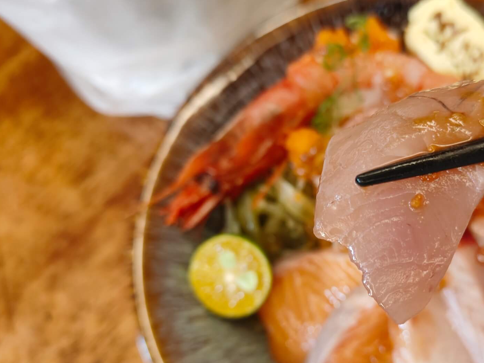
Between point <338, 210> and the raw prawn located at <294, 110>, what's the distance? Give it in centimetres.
9.2

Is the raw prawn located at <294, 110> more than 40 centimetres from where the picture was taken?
nope

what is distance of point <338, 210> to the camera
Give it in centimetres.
13.4

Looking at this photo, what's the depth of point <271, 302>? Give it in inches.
8.2

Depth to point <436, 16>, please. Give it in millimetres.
212

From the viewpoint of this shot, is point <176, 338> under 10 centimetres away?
nope

